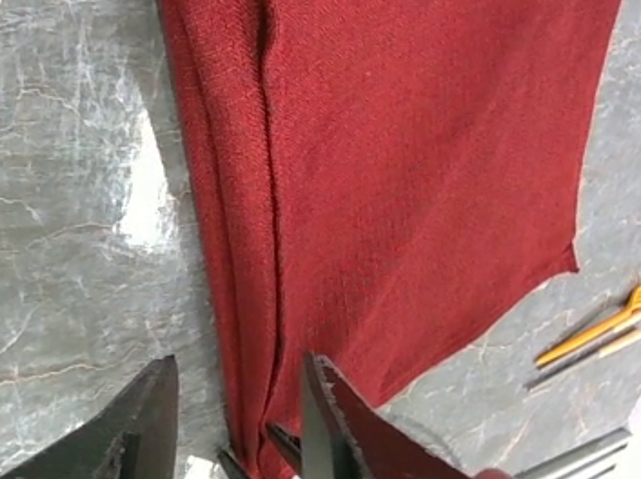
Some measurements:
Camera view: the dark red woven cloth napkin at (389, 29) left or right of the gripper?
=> Right.
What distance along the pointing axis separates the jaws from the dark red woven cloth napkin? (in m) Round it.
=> About 0.14 meters.
